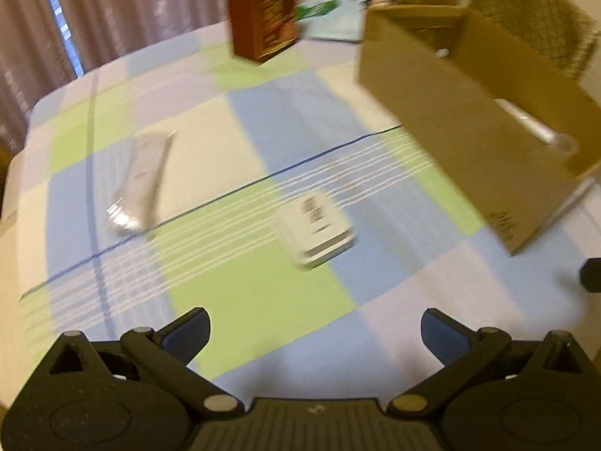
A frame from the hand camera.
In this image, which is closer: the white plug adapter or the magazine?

white plug adapter

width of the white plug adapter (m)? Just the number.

0.062

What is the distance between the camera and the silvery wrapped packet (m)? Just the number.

0.318

